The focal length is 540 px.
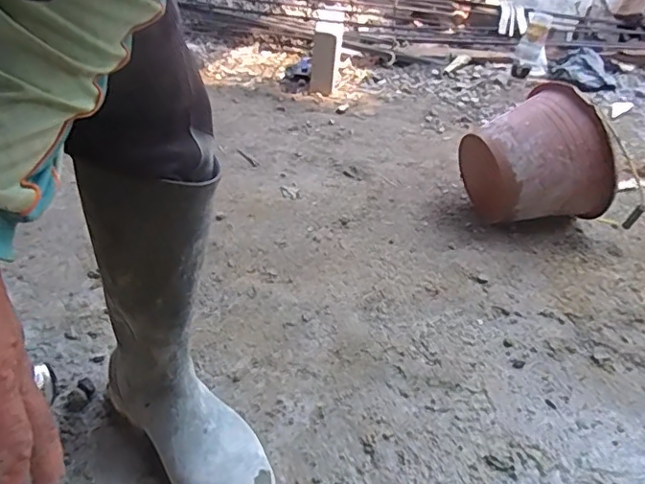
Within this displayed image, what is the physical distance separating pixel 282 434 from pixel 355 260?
0.38 m

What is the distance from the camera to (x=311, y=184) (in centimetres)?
122.3

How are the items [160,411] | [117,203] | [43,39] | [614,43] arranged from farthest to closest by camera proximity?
[614,43] → [160,411] → [117,203] → [43,39]

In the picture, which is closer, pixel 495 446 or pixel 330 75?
pixel 495 446

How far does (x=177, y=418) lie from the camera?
1.928 ft

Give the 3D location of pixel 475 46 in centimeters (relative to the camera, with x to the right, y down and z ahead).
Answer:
(59.6, -76.2, 208.9)

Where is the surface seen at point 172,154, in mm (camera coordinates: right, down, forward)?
(-128, -74, 450)

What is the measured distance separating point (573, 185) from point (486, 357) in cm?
41.5

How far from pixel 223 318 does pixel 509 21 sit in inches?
74.95

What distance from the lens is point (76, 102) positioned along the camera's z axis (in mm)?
320

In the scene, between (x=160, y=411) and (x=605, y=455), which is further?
(x=605, y=455)

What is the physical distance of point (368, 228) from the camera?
1.07 metres

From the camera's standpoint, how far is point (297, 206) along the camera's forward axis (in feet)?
3.69

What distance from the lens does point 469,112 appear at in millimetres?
1720

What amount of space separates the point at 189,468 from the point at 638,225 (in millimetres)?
1052

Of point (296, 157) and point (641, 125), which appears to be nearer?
point (296, 157)

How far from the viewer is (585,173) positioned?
102.5 cm

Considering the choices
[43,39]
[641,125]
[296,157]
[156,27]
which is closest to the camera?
[43,39]

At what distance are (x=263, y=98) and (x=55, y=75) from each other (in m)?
1.46

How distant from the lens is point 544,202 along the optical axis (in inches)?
40.66

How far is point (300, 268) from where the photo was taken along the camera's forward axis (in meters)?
0.96

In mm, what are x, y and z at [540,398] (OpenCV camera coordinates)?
(304, 218, 772)

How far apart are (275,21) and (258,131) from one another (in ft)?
2.89
